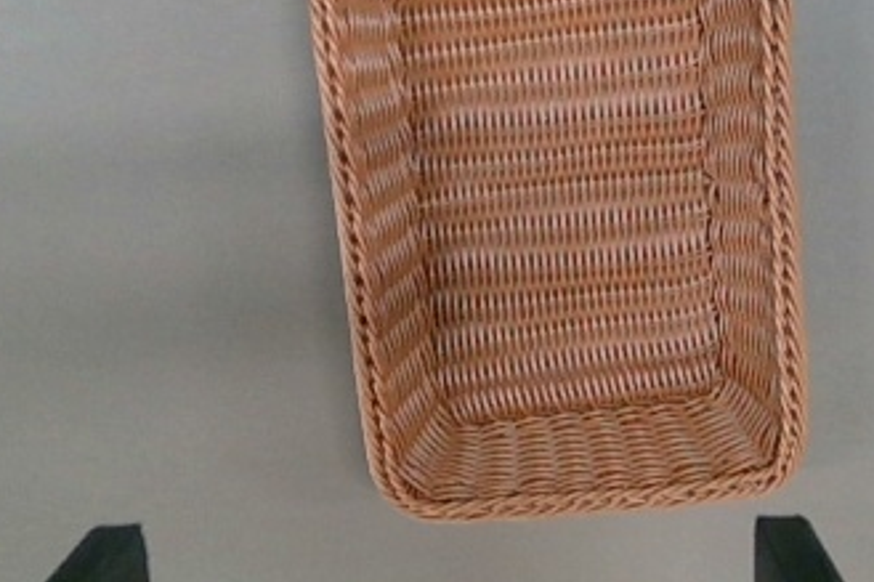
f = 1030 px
fingertip offset to the basket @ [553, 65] (mm; count left and down and forward as positive)	(-33, -66, 432)
